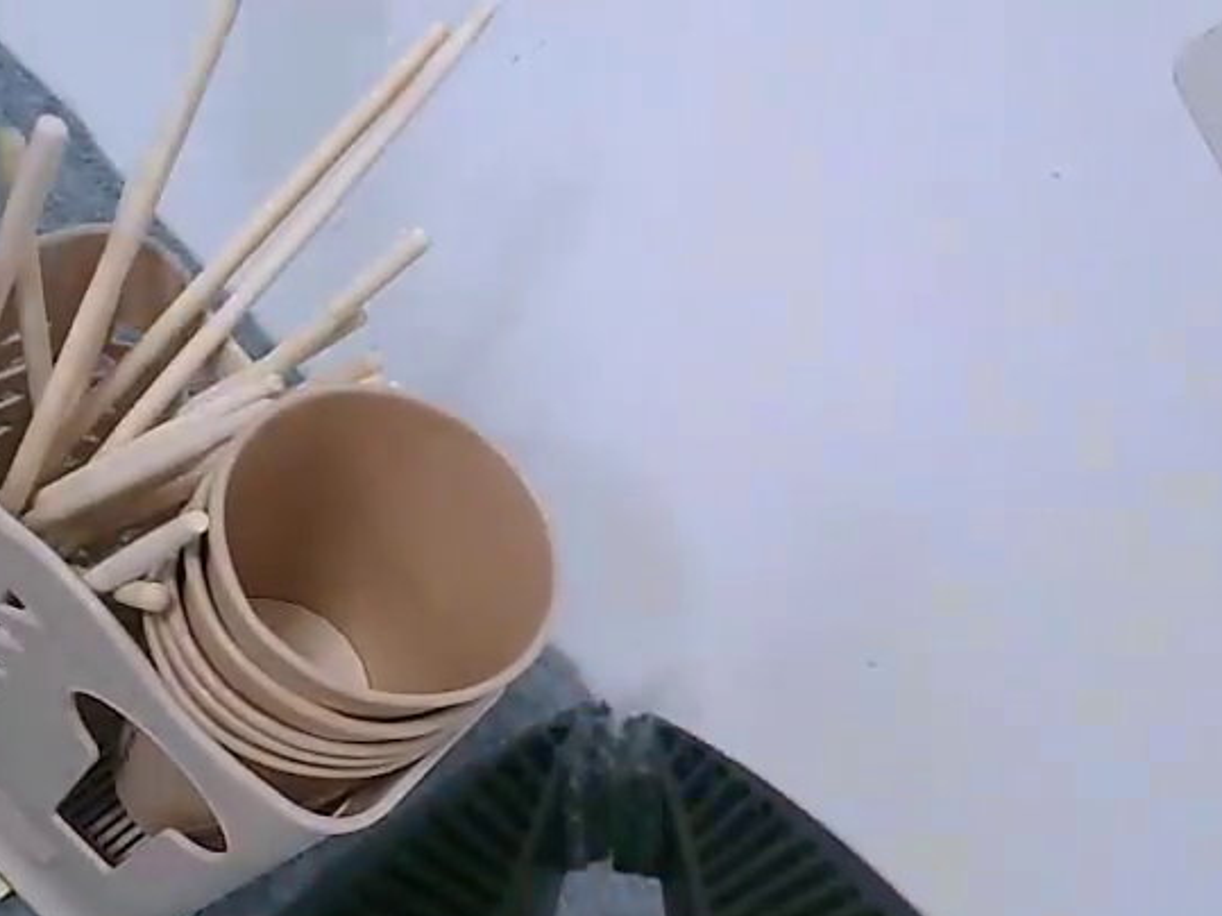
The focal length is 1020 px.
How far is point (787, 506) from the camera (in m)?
0.413
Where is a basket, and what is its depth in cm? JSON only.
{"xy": [55, 685], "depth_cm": 23.2}
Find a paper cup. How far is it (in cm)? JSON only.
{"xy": [368, 511], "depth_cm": 25.5}
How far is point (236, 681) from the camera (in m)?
0.196
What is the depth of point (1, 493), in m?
0.247
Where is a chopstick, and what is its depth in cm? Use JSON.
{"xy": [80, 352], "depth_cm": 24.3}
